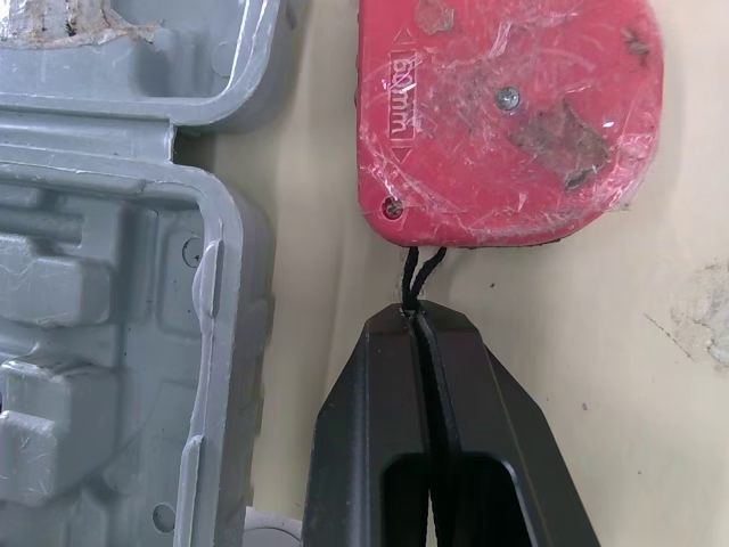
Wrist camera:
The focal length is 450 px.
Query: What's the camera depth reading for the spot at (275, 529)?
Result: approx. 105 mm
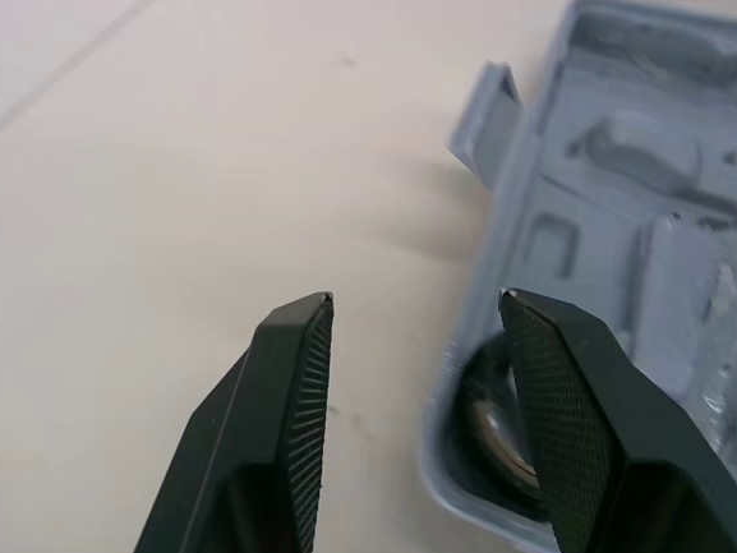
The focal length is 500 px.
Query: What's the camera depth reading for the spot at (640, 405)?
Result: approx. 61 mm
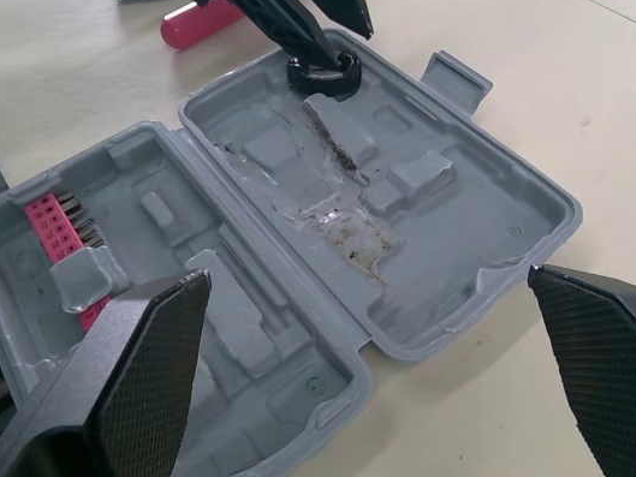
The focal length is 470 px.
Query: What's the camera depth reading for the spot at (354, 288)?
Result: approx. 206 mm
